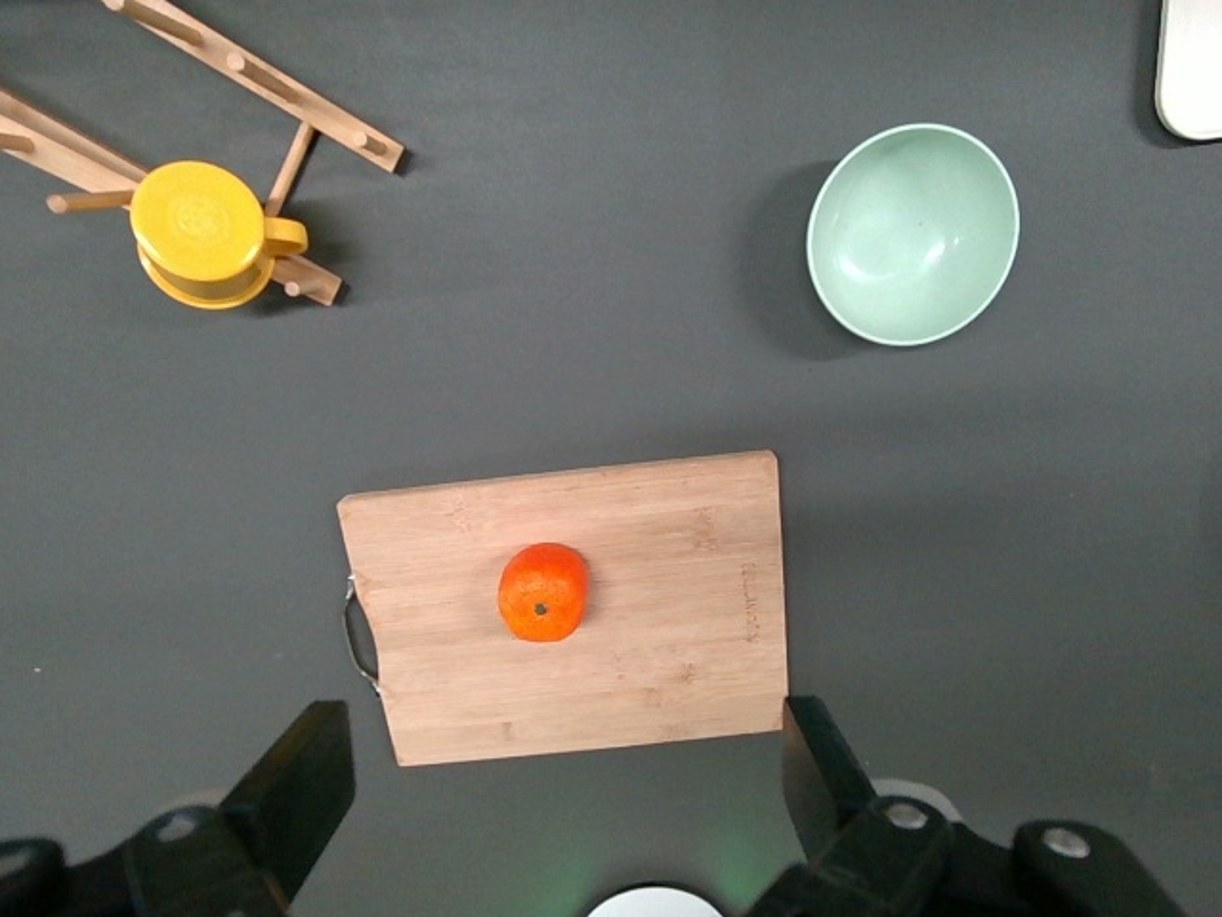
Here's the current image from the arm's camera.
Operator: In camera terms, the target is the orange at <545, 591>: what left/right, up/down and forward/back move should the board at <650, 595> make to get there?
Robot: Left 7.6 cm, up 1.3 cm, back 5.9 cm
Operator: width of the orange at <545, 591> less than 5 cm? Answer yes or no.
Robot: No
